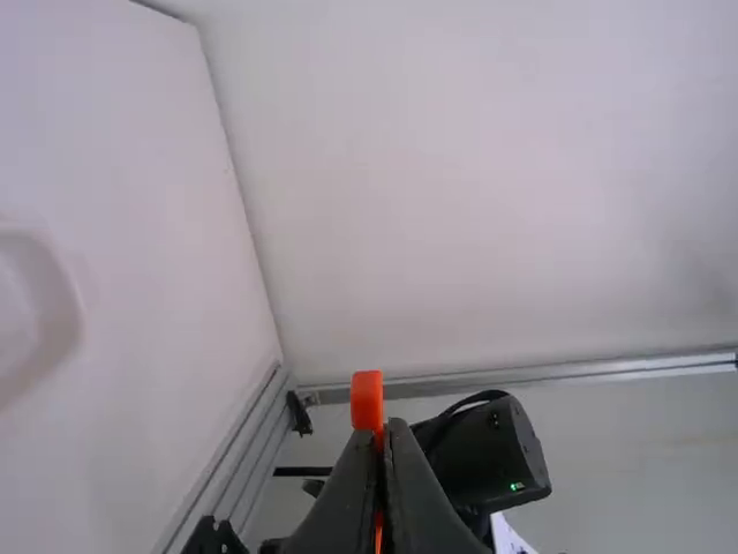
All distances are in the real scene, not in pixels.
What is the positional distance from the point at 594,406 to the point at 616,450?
120 mm

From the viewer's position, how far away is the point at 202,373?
70.7 centimetres

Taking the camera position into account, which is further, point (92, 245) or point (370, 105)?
point (370, 105)

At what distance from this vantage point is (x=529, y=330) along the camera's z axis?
3.117ft

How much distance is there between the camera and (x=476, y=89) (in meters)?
0.807

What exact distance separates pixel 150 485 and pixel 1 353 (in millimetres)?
258

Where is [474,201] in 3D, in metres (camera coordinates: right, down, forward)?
(0.185, -0.155, 0.874)

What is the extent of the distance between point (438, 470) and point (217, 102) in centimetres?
83.8

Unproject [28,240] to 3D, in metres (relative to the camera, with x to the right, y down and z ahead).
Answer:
(-0.314, -0.037, 0.400)

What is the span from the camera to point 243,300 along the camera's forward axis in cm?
88.4

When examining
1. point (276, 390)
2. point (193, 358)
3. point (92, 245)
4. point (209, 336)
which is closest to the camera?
point (92, 245)

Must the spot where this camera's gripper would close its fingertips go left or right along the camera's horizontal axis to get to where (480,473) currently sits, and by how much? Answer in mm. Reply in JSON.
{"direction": "right", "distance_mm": 58}

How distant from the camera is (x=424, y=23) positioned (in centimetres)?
78.2

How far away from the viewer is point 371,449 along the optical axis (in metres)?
0.078

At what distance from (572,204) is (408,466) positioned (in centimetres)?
88.2

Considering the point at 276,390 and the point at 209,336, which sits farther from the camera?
the point at 276,390

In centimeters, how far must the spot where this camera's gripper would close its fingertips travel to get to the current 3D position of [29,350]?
46.3

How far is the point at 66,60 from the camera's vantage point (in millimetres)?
512

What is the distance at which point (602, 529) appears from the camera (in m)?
0.911

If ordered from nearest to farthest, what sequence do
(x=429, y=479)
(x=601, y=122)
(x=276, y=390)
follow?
1. (x=429, y=479)
2. (x=601, y=122)
3. (x=276, y=390)

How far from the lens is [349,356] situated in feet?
3.315

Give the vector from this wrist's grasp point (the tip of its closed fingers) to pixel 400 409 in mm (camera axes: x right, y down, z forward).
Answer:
(48, 252, 915)

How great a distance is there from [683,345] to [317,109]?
2.902 ft

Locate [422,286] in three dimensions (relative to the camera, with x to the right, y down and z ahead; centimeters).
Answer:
(9.1, 1.1, 94.2)

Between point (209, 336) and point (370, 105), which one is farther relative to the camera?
point (370, 105)

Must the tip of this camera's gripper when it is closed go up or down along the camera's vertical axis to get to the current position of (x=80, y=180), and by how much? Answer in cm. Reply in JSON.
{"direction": "up", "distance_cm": 14.9}

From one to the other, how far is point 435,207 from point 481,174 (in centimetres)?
10.6
